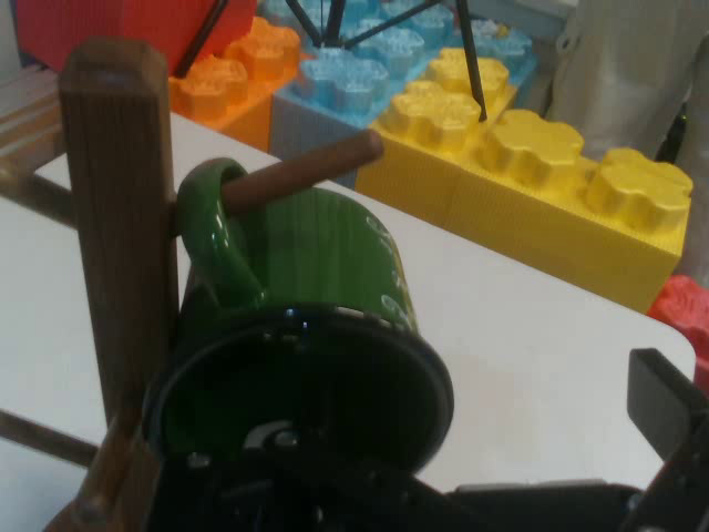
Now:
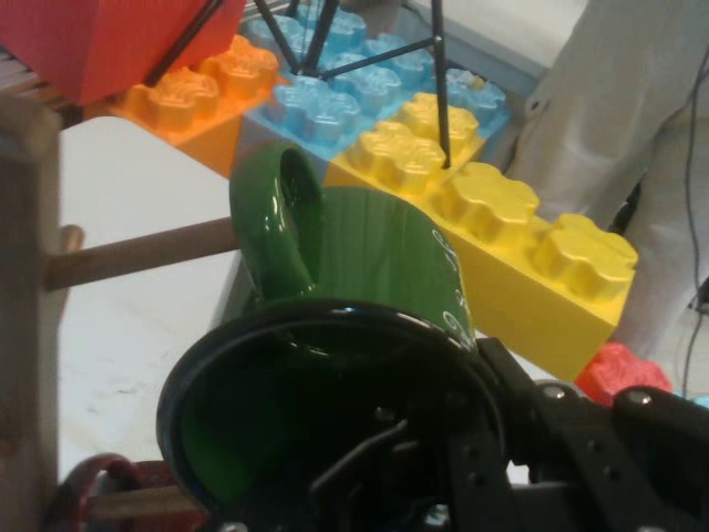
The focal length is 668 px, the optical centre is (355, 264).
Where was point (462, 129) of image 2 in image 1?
[493, 79]
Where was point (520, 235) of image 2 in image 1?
[568, 177]
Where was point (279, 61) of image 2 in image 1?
[301, 37]
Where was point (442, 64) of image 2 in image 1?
[467, 16]
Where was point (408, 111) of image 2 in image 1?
[436, 68]
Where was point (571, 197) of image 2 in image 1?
[615, 132]
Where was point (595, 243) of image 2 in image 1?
[648, 174]
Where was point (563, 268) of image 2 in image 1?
[618, 204]
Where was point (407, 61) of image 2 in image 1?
[426, 19]
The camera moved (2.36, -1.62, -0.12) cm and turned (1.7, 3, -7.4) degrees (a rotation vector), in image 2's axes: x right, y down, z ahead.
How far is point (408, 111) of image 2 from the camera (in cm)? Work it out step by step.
Same point in image 1: (436, 68)
Lens distortion: small
Without the rotation = (436, 68) rotated by (-1.7, -3, 7.4) degrees = (423, 100)
Shift in x = 423 - 408 = 15 px
Pixels from centre = 423 - 355 = 68 px
Depth = (focal length * move right - pixels from centre * move ahead) / shift = (668 * 2.36 - 68 * (-0.12)) / 15 = (1576.48 - (-8.16)) / 15 = 1584.64 / 15 = 105.6 cm
